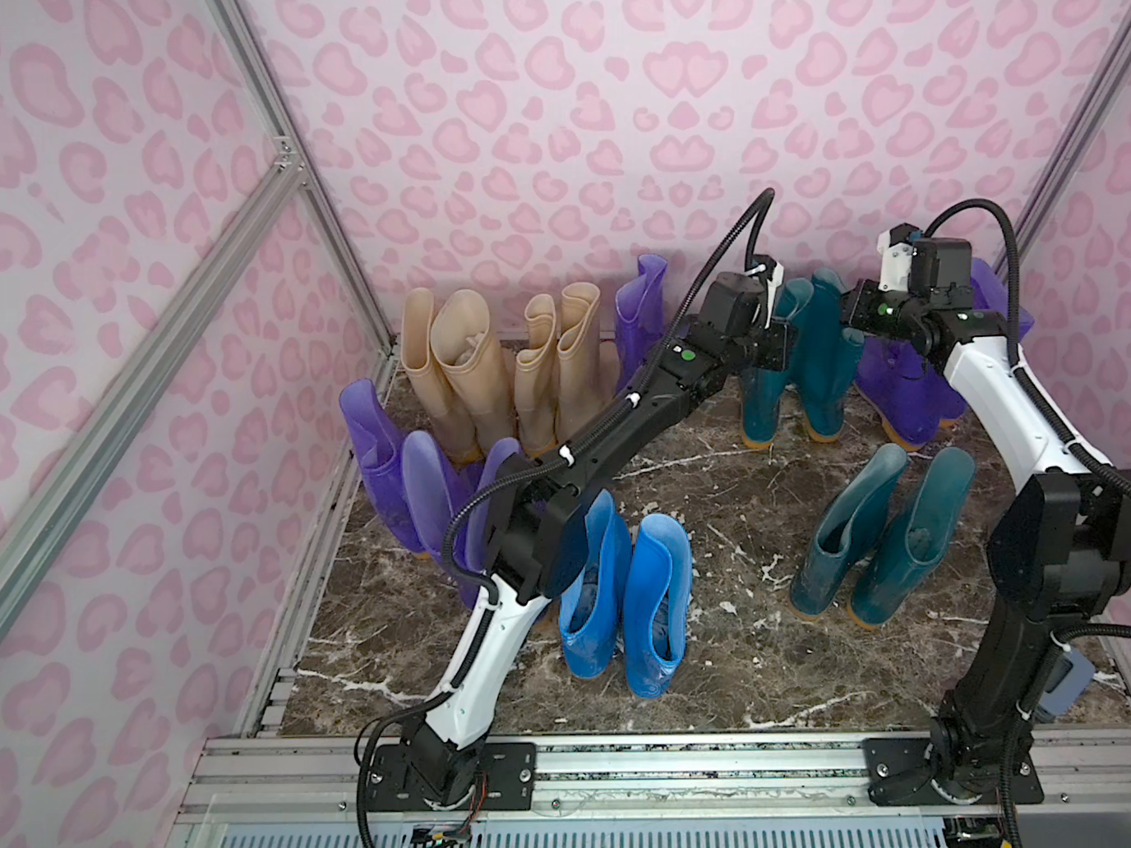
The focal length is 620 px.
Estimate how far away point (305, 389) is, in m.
1.018
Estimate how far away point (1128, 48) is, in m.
0.829
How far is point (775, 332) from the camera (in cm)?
79.3
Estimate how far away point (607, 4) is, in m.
0.830
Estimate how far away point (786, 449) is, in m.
1.063
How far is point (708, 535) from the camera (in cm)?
95.7
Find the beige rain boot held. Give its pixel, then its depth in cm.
(537, 365), 84.7 cm
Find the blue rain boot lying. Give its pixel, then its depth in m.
(657, 569), 0.656 m
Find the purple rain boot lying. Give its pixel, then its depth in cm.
(639, 303), 89.9 cm
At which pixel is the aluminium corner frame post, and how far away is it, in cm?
(290, 168), 91.9 cm
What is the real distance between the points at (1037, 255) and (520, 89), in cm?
90.8
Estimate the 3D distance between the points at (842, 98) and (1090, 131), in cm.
37.1
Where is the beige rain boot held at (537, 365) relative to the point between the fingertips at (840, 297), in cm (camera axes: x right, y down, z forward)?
-43.7, 10.3, -6.7
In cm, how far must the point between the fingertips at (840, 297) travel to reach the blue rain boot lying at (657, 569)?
50.0
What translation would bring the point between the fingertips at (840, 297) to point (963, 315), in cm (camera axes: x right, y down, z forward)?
5.5, 5.6, -25.0
